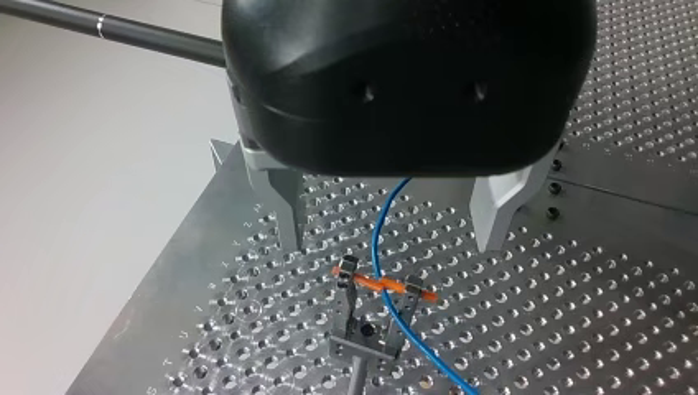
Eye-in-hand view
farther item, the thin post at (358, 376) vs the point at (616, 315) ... The point at (616, 315).
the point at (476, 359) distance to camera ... 340 mm.
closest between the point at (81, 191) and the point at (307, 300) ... The point at (307, 300).
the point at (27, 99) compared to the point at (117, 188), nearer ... The point at (117, 188).
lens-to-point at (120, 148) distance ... 471 mm.
